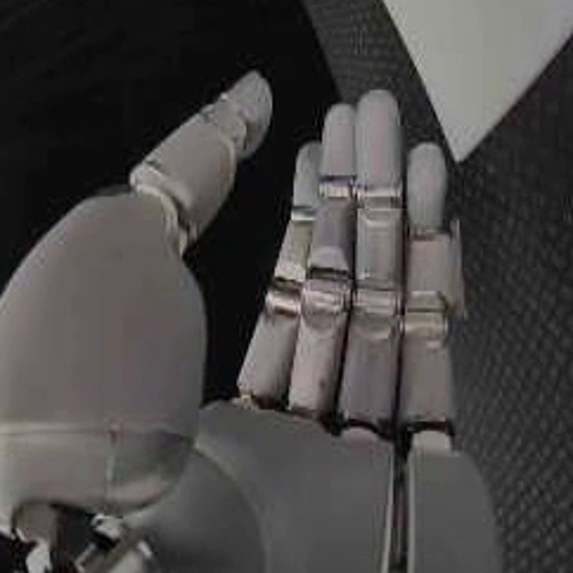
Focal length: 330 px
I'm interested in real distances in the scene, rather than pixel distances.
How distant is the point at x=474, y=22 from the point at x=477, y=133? 4.8cm
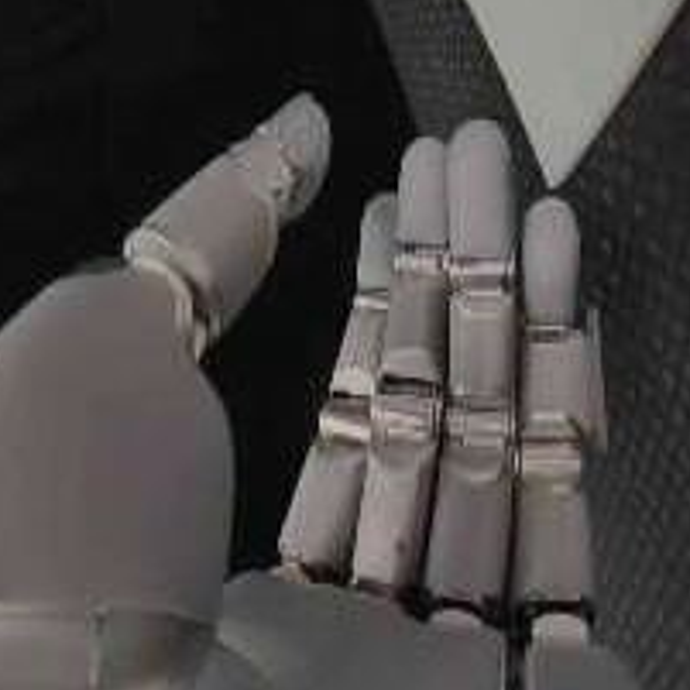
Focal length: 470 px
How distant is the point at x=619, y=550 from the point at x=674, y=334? 9.2cm
